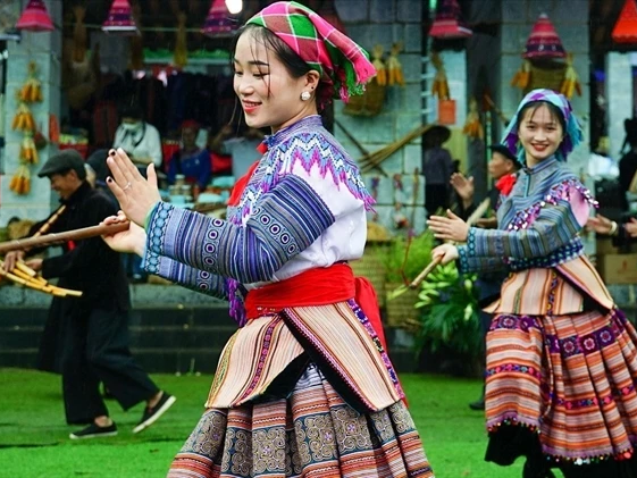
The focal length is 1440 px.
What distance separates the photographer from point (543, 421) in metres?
6.18

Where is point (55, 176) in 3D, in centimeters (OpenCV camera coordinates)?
(-155, -37, 848)

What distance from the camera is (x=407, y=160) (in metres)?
14.1

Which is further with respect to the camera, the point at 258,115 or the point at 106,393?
the point at 106,393

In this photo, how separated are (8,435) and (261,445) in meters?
5.30

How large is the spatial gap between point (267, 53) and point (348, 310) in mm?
689

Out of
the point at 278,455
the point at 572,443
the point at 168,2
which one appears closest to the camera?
the point at 278,455

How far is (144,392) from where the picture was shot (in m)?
8.58

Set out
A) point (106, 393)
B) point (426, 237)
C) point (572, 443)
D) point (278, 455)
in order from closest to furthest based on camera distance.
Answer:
point (278, 455) < point (572, 443) < point (106, 393) < point (426, 237)

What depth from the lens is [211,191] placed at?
574 inches

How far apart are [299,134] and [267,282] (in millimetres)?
384

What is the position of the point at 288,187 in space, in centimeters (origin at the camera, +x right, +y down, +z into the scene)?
(-7, -12, 350)

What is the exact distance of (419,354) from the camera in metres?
12.0

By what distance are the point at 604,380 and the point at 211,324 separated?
678cm

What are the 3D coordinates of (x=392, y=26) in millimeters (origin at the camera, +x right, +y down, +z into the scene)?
(718, -2066, 14024)

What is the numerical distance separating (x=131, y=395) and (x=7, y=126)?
19.0 feet

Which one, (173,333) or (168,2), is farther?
(168,2)

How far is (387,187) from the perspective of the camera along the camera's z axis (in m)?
14.0

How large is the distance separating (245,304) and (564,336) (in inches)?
106

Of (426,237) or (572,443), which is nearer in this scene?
(572,443)

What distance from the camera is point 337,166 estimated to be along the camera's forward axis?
11.9 feet

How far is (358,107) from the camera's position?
546 inches

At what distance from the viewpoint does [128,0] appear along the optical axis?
14712mm
